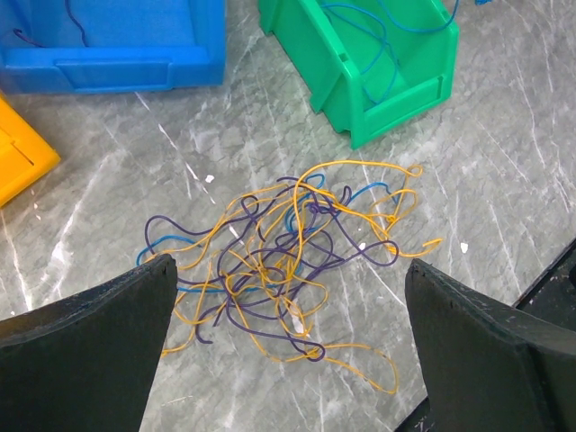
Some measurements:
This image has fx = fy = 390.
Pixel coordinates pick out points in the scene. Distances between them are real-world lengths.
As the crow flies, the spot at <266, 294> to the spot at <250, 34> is 24.0 cm.
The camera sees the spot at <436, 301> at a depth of 11.0 cm.
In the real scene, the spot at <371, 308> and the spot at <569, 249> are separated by 24.3 cm, point to point.
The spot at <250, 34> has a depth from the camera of 36.6 cm.
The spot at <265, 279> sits 31.3 cm from the camera.
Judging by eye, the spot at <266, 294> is 31.1 cm from the camera.
